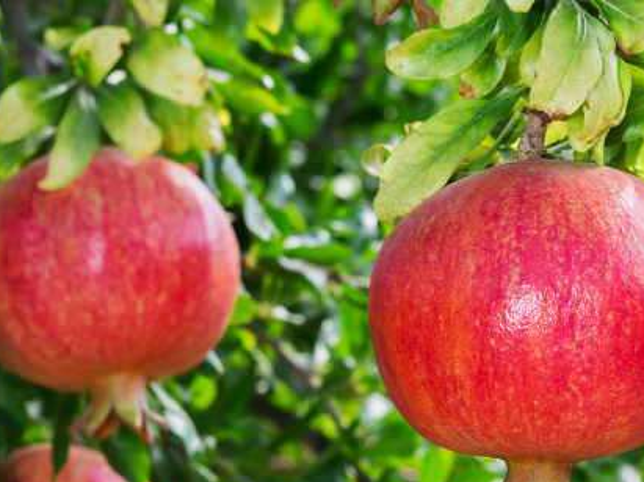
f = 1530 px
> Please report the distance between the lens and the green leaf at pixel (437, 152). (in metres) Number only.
0.431
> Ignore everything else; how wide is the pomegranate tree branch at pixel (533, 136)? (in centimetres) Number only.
0.6
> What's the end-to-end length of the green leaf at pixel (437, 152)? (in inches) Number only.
2.0
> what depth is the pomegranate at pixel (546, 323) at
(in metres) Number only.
0.389
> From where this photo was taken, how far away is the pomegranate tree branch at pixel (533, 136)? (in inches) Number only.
16.9
